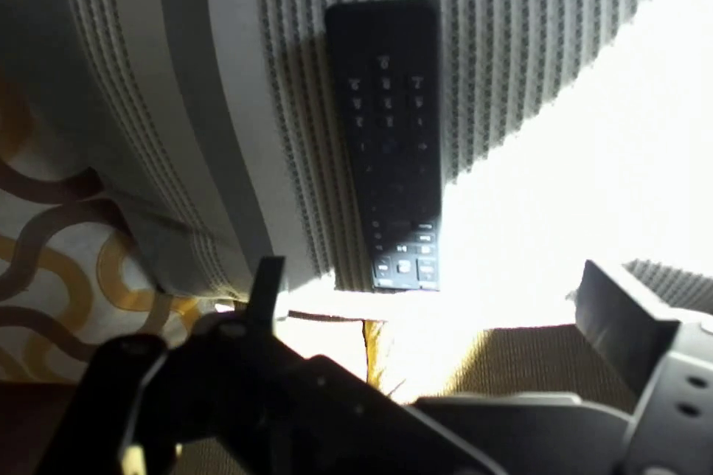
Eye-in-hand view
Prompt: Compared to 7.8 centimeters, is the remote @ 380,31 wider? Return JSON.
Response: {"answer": false}

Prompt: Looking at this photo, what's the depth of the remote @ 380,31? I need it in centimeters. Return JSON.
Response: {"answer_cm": 21.0}

